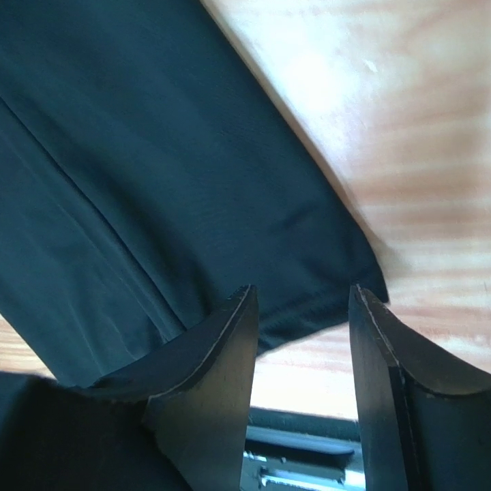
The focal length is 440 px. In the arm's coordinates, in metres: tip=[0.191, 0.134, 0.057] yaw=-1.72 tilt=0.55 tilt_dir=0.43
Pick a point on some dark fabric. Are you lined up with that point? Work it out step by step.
Dark fabric: pixel (92, 157)
Spot straight below the gripper: (336, 242)
Error right in the picture ≈ -0.120 m
Error up in the picture ≈ 0.030 m
Picture right, in the arm's axes = (cos(yaw), sin(yaw)) = (cos(-1.72), sin(-1.72)) = (-0.149, -0.989)
Picture up, in the arm's axes = (-sin(yaw), cos(yaw)) = (0.989, -0.149)
Move = error right × picture right + error up × picture up = -0.120 × (-0.149, -0.989) + 0.030 × (0.989, -0.149) = (0.048, 0.114) m
New position = tip + move = (0.191, 0.134) + (0.048, 0.114) = (0.239, 0.248) m
Distance to move = √(0.048² + 0.114²) = 0.124 m
Lined up (within 0.02 m)? 0.124 ≥ 0.02, so no
